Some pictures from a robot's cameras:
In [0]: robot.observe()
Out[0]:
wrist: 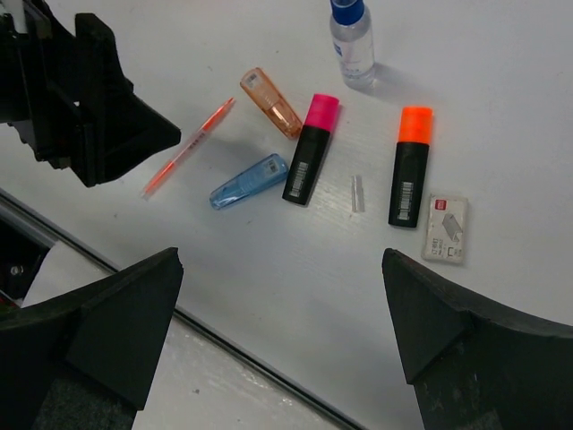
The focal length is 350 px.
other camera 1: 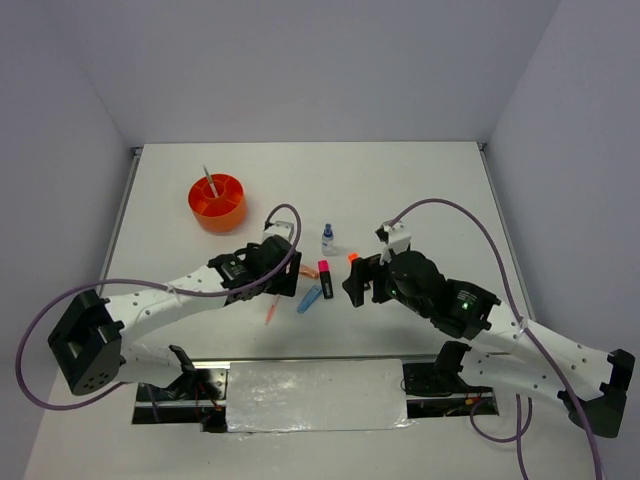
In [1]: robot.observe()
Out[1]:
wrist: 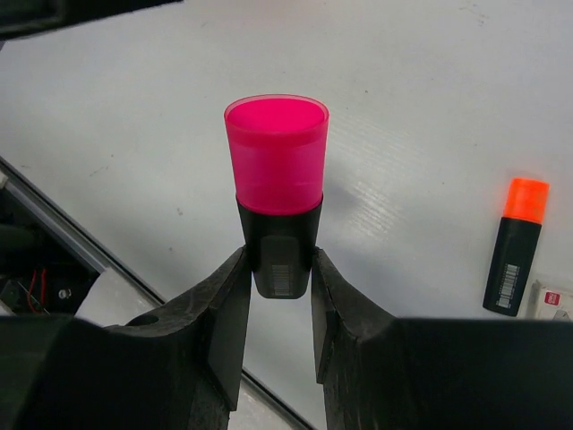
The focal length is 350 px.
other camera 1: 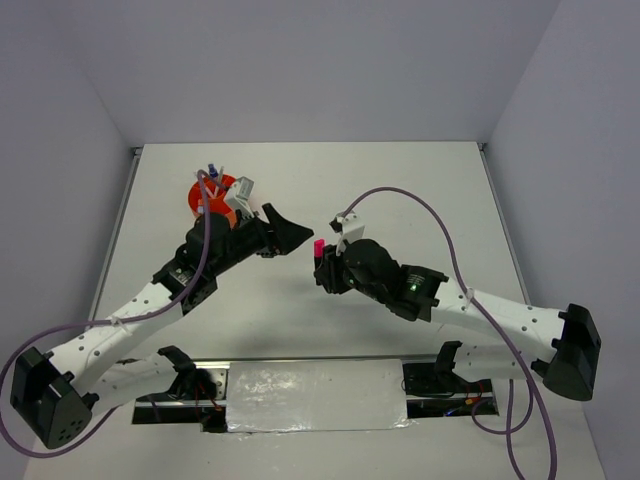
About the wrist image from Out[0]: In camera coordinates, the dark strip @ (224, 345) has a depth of 339 mm.
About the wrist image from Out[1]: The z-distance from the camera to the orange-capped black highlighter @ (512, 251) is 263 mm.
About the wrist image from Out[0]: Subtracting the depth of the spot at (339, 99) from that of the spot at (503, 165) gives -46 mm.
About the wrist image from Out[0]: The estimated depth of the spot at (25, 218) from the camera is 421 mm.
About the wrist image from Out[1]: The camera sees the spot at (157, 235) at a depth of 375 mm.
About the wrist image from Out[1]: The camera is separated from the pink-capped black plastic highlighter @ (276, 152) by 97 mm.
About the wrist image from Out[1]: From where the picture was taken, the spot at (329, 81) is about 341 mm away.
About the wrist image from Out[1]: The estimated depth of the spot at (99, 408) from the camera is 40 mm.
